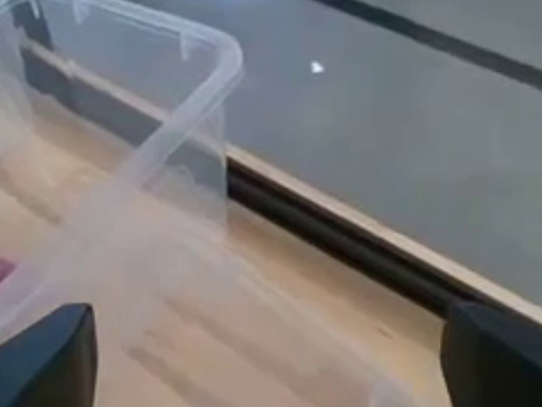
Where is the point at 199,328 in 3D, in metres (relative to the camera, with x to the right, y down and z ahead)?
(-0.047, 0.081, 0.474)

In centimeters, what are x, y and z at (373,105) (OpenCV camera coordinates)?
(26.4, -25.8, 195.4)

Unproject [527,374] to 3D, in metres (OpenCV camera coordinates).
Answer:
(0.029, 0.019, 0.086)

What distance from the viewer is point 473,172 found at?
1802 millimetres

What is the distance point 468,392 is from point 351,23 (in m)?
2.162

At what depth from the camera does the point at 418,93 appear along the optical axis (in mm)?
1982

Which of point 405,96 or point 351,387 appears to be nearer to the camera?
point 351,387

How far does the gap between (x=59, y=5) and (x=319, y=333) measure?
271mm

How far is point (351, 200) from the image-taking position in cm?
174.1

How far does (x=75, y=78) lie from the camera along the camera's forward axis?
520 millimetres

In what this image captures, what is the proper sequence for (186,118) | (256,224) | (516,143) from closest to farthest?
1. (186,118)
2. (256,224)
3. (516,143)

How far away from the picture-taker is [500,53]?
209.8 centimetres

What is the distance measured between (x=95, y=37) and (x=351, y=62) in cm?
165.0

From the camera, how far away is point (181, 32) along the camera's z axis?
0.432 metres

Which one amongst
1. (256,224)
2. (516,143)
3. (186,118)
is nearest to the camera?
(186,118)

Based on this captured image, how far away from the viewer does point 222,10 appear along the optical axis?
2.218 meters

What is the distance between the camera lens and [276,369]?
0.456 metres

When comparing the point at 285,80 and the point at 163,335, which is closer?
the point at 163,335

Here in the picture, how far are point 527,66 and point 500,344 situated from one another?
2.117 metres

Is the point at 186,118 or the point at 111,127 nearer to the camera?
the point at 186,118

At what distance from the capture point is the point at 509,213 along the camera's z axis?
1.720 m

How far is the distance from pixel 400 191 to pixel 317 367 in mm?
1339
